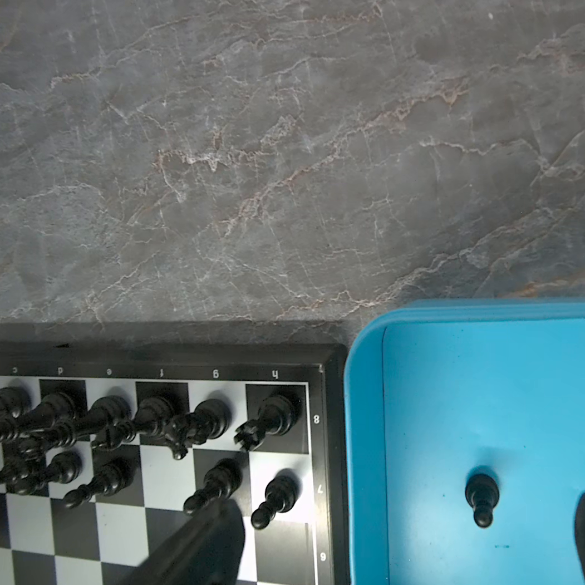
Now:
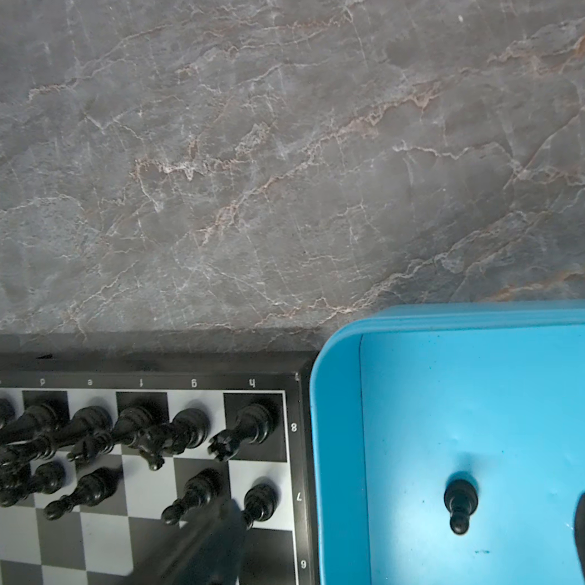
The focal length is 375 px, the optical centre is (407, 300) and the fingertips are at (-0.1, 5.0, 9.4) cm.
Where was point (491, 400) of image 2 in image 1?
[513, 395]
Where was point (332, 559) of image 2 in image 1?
[359, 549]
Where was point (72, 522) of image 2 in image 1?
[87, 513]
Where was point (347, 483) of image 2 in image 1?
[371, 475]
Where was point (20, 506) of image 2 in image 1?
[34, 495]
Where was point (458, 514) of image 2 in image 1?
[482, 507]
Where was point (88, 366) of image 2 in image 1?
[107, 356]
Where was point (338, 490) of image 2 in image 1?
[362, 481]
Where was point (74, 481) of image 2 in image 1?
[91, 470]
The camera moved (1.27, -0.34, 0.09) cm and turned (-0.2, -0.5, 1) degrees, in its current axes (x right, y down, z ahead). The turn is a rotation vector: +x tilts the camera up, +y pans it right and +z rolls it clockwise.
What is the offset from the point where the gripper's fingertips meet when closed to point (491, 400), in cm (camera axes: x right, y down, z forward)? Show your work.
In image 1: (513, 395)
Lens distortion: small
Corrected for the turn = (513, 395) rotated by (0.2, 0.5, -1) degrees = (518, 392)
Parallax in x = 518 − 491 = 27 px
Pixels from centre = 518 − 407 = 111 px
Depth = (focal length × move right − pixels from centre × move ahead) / parallax = (375 × 1.27 − 111 × 0.09) / 27 = (476.25 − 9.99) / 27 = 466.26 / 27 = 17.3 cm
Right of the camera ≈ 3.9 cm
Down from the camera ≈ 4.3 cm
From the fingertips = (right, down, depth) − fingertips = (3.9, 4.3, 17.3) − (-0.1, 5.0, 9.4) = (4.0, -0.7, 7.9) cm
Between the fingers? no
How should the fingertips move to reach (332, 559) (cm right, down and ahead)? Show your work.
In image 1: (359, 549)
Lens distortion: small
Corrected for the turn = (359, 549) rotated by (0.2, 0.5, -1) degrees = (367, 548)
Parallax in x = 367 − 332 = 35 px
Pixels from centre = 367 − 407 = -40 px
Depth = (focal length × move right − pixels from centre × move ahead) / parallax = (375 × 1.27 − (-40) × 0.09) / 35 = (476.25 − (-3.6)) / 35 = 479.85 / 35 = 13.7 cm
Right of the camera ≈ -2.7 cm
Down from the camera ≈ 8.9 cm
From the fingertips = (right, down, depth) − fingertips = (-2.7, 8.9, 13.7) − (-0.1, 5.0, 9.4) = (-2.6, 3.9, 4.3) cm
Between the fingers? no
